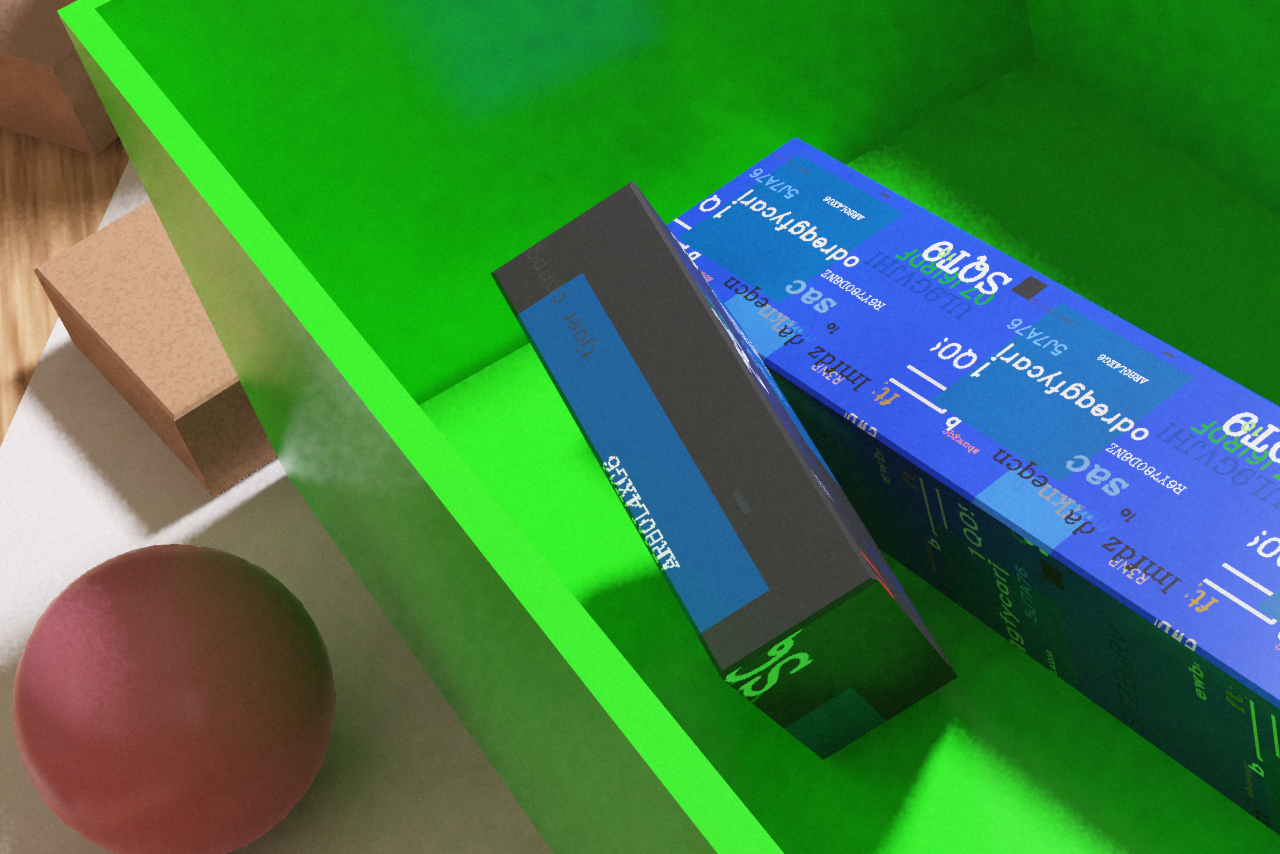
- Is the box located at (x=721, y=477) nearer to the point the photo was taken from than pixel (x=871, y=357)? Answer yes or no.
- yes
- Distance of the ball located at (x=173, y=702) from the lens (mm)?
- About 404 mm from the camera.
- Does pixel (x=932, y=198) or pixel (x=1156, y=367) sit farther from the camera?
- Probably pixel (x=932, y=198).
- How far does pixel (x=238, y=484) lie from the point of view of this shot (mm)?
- I'd say 516 mm.
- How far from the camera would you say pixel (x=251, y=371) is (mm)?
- It's about 462 mm away.
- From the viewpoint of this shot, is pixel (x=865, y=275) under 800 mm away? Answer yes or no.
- yes
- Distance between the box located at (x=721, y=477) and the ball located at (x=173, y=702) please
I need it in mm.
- My estimate is 106 mm.
